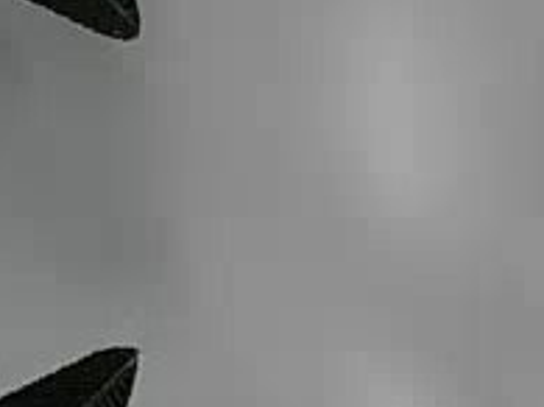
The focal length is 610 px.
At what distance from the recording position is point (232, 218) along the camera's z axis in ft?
0.936

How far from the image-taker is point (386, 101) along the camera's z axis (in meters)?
0.298

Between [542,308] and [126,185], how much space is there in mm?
414

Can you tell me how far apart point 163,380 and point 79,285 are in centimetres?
7.8

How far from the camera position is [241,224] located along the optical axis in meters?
0.288

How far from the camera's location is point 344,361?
0.390 meters

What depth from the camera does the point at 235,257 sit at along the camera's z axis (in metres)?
0.297

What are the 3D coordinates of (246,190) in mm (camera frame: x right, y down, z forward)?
(-10, -6, 281)

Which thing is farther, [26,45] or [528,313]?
[528,313]

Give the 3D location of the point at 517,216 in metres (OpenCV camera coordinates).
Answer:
(0.177, 0.009, 0.416)

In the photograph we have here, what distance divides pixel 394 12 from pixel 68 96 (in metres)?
0.145

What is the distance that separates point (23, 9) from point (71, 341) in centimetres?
13.8

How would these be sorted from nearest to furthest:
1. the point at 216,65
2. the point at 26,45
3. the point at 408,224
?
1. the point at 26,45
2. the point at 216,65
3. the point at 408,224

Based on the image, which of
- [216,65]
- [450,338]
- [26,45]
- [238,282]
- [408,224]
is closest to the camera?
[26,45]

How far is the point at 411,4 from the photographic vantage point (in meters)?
0.275

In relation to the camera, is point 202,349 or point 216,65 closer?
point 216,65

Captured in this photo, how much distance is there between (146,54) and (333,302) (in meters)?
0.187

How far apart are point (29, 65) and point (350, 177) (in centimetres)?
15.8

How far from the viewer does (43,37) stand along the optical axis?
0.208 m

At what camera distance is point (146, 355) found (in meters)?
0.298

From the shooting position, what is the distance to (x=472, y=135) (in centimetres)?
34.5

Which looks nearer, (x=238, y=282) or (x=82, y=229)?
(x=82, y=229)

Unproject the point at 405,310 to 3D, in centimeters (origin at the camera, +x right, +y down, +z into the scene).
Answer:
(9.0, 7.3, 40.0)
